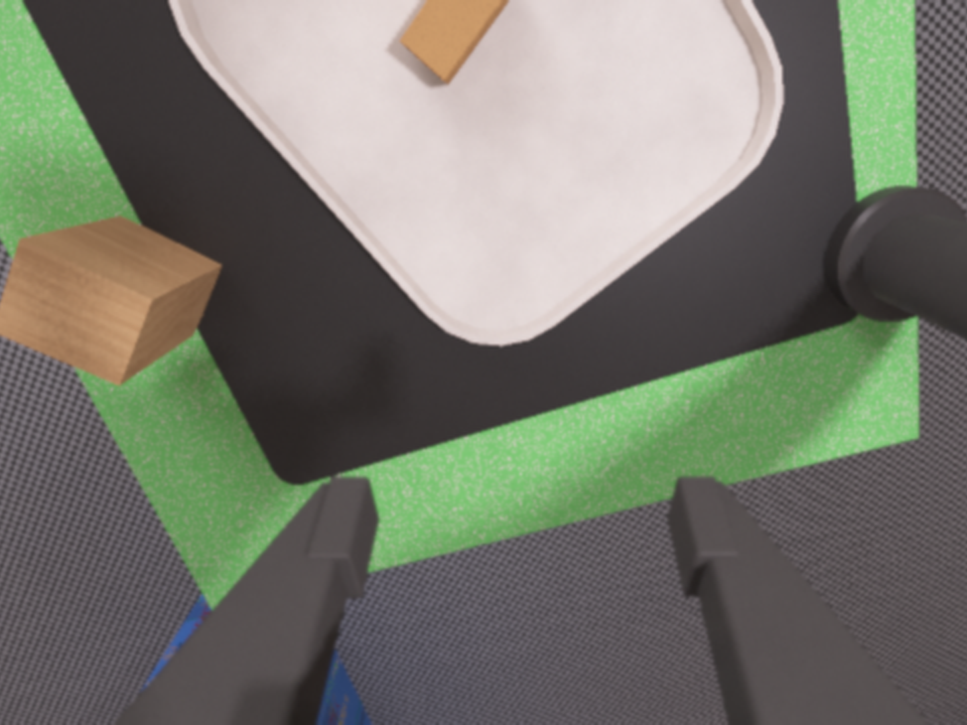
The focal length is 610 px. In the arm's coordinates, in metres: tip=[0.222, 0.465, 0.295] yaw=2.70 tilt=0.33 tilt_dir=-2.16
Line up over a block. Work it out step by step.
Block: pixel (103, 297)
Spot straight below the gripper: (503, 250)
Gap right in the picture: about -0.204 m
Gap up in the picture: about -0.008 m
Picture right, in the arm's axes = (cos(yaw), sin(yaw)) = (cos(2.70), sin(2.70)) = (-0.904, 0.427)
Picture up, in the arm's axes = (-sin(yaw), cos(yaw)) = (-0.427, -0.904)
Move = gap right * picture right + gap up * picture up = -0.204 * (-0.904, 0.427) + (-0.008) * (-0.427, -0.904) = (0.188, -0.080) m
New position = tip + move = (0.222, 0.465) + (0.188, -0.080) = (0.410, 0.385) m
Distance to move = sqrt(0.188^2 + (-0.080)^2) = 0.204 m
Already lined up (within 0.02 m)? 0.204 >= 0.02, so no
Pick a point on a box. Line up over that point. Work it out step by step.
Box: pixel (450, 33)
Spot straight below the gripper: (503, 250)
Gap right in the picture: about -0.027 m
Gap up in the picture: about 0.121 m
Picture right, in the arm's axes = (cos(yaw), sin(yaw)) = (cos(2.70), sin(2.70)) = (-0.904, 0.427)
Picture up, in the arm's axes = (-sin(yaw), cos(yaw)) = (-0.427, -0.904)
Move = gap right * picture right + gap up * picture up = -0.027 * (-0.904, 0.427) + 0.121 * (-0.427, -0.904) = (-0.027, -0.121) m
New position = tip + move = (0.222, 0.465) + (-0.027, -0.121) = (0.195, 0.344) m
Distance to move = sqrt((-0.027)^2 + (-0.121)^2) = 0.124 m
Already lined up (within 0.02 m)? 0.124 >= 0.02, so no
